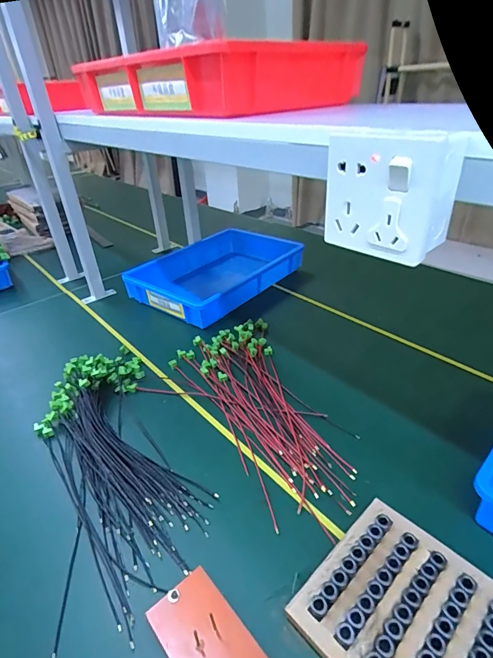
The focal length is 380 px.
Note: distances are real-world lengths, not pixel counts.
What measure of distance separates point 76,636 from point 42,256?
46.32 inches

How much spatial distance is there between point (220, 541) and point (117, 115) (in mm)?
653

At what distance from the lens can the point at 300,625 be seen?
0.373 metres

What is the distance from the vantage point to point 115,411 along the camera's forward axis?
2.163 ft

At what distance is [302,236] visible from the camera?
5.506 feet

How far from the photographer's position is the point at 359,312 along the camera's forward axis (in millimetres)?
982

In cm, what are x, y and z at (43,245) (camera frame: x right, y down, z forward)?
(-66.2, -27.1, 123.9)

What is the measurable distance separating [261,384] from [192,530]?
28.4 cm

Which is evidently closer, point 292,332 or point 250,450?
point 250,450

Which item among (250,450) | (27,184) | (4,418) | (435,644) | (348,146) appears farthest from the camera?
(27,184)

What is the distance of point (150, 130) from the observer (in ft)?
1.745

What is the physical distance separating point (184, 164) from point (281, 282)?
0.484 meters

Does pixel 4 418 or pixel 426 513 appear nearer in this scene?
pixel 426 513

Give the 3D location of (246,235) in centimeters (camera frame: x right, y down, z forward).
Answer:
(-0.1, -29.0, 118.2)

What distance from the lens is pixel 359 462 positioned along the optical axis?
0.551 meters

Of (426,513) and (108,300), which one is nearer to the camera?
(426,513)

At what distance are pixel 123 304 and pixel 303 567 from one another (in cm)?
77.1

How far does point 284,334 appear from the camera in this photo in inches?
32.75

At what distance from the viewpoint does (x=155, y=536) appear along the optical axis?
469mm

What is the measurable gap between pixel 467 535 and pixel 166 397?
1.595ft

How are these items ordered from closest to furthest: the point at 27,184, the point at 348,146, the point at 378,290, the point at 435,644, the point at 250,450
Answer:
the point at 348,146 → the point at 435,644 → the point at 250,450 → the point at 378,290 → the point at 27,184

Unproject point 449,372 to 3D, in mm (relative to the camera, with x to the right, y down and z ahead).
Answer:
(356, 76, 667)

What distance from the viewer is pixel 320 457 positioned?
0.558 m
